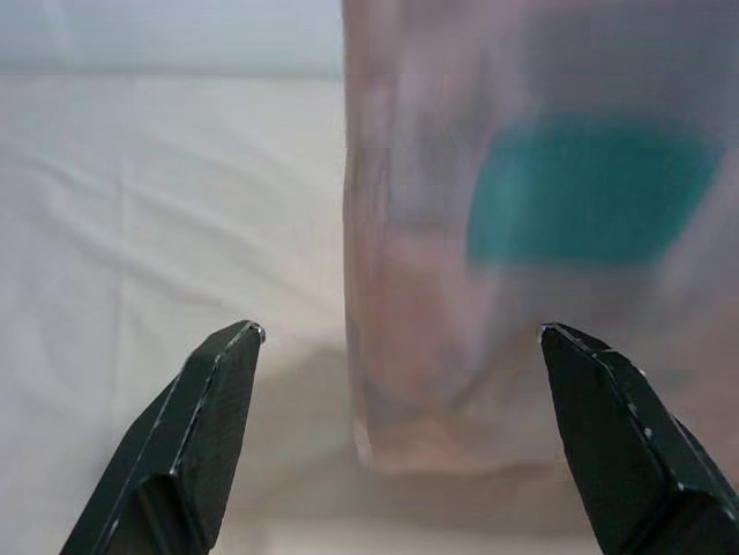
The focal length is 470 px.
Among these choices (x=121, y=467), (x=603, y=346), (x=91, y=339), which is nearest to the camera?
(x=121, y=467)

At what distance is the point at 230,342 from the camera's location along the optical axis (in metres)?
0.093

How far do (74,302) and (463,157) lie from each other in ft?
1.158

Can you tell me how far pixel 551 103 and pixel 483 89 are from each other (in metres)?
0.013

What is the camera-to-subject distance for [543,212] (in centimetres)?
9.9

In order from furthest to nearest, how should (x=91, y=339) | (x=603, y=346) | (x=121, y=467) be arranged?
(x=91, y=339)
(x=603, y=346)
(x=121, y=467)

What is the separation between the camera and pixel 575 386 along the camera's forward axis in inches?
3.68

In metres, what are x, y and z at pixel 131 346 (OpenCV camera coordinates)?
(-0.167, 0.048, 0.322)

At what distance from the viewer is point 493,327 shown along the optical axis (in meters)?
0.115

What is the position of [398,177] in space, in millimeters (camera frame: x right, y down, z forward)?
(5, -20, 98)

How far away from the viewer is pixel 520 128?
9.0 cm

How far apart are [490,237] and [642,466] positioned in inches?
2.03

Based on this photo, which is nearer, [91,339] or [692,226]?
[692,226]

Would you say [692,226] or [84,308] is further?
[84,308]

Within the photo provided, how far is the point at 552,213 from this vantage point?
0.324 ft

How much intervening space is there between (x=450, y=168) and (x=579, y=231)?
31mm

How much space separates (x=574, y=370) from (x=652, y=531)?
0.102 feet

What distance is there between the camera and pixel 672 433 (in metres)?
0.072

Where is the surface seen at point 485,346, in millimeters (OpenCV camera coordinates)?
(28, 18, 119)

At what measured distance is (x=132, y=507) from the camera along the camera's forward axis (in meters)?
0.063

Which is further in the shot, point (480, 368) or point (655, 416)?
point (480, 368)

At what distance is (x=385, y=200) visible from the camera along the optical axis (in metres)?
0.101

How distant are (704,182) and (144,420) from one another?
109 millimetres
